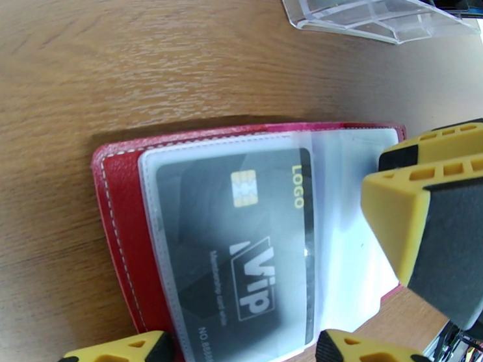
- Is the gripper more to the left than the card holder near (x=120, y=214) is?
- No.
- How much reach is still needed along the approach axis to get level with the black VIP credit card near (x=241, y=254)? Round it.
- 1 centimeter.
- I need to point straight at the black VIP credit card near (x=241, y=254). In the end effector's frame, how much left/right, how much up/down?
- Move 0.2 inches to the left and 1.3 inches up.
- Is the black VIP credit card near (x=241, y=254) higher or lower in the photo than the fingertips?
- In the photo, the black VIP credit card near (x=241, y=254) appears higher than the fingertips.
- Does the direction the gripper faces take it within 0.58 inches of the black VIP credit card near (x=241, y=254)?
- No.
